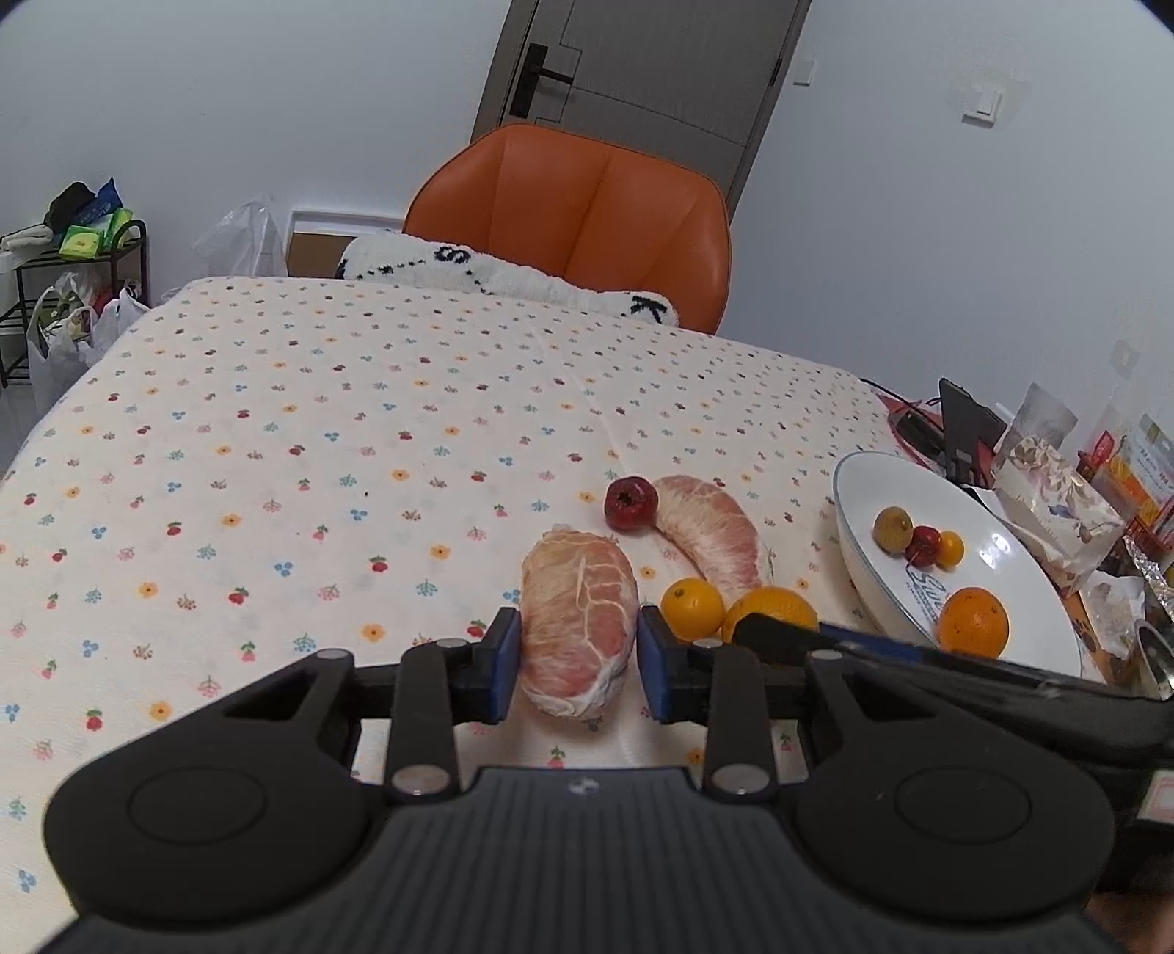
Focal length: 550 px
The red fruit at x=629, y=505 measures 2.4 cm across.
The plate at x=1033, y=601 lies at a distance from the red fruit at x=629, y=505 of about 29.3 cm.
Comparing the big orange at x=972, y=624 and the plate, the more distant object is the plate.
